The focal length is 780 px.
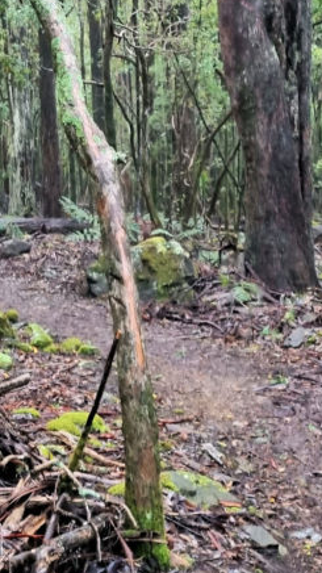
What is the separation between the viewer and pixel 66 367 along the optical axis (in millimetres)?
6977

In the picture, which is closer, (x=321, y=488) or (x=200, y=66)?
(x=321, y=488)

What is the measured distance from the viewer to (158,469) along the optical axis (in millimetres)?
3543

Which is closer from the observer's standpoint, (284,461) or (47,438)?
(47,438)

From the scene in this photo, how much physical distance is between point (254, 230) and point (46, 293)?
307 centimetres

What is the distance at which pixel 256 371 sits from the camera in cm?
793

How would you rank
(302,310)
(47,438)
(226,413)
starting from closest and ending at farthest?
(47,438) < (226,413) < (302,310)

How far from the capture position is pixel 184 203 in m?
12.9

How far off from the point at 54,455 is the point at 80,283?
712cm

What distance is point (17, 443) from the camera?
13.4 feet

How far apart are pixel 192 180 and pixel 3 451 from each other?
8605 millimetres

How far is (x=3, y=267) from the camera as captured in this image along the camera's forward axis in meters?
13.0

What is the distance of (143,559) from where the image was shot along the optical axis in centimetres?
373

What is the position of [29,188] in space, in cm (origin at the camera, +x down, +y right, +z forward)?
(-322, -431, 2517)

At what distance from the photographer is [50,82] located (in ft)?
56.5

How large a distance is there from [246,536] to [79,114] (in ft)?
8.24

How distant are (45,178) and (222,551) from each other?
14.8 meters

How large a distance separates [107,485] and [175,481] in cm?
85

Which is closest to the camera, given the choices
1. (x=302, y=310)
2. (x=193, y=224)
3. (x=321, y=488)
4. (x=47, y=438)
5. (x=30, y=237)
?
(x=47, y=438)

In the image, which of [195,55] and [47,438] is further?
[195,55]

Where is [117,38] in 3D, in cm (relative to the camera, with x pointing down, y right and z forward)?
(-417, -73, 1271)

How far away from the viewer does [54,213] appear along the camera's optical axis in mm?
18425

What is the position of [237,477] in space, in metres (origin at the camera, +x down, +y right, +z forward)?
(1.24, 0.50, 5.42)
